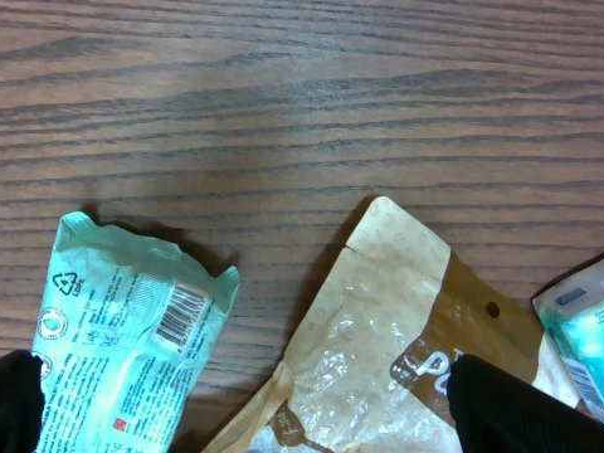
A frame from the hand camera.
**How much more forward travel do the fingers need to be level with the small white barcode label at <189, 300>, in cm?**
6.8 centimetres

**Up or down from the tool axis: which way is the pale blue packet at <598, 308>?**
down

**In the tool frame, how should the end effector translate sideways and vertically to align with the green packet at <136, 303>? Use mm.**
left 48 millimetres / down 27 millimetres

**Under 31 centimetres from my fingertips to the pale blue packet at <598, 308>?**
yes

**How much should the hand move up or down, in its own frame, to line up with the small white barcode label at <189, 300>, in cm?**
down 2.7 centimetres

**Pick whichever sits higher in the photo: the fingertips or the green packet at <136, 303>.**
the green packet at <136, 303>

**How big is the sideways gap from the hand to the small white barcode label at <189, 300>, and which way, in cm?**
left 2.7 centimetres

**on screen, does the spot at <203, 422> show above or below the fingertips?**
below

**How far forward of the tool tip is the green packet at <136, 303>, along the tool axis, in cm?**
6.6 centimetres

